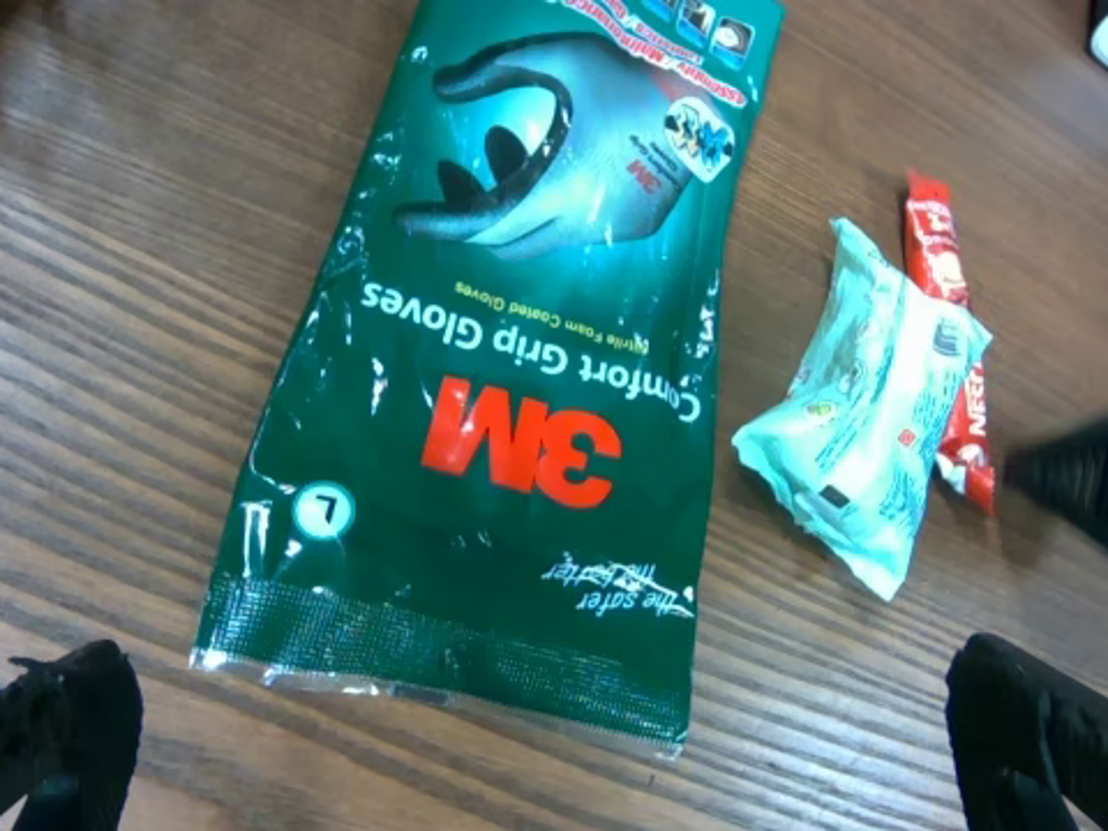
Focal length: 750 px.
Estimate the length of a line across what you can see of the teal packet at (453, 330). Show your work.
Physical size ~ 12.9 cm
Edges: (309, 305), (716, 376)
Size in pixels = sqrt((716 - 309)**2 + (376 - 305)**2) = 413 px
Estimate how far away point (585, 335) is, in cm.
23.5
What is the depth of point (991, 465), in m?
0.304
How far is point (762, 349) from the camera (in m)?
0.288
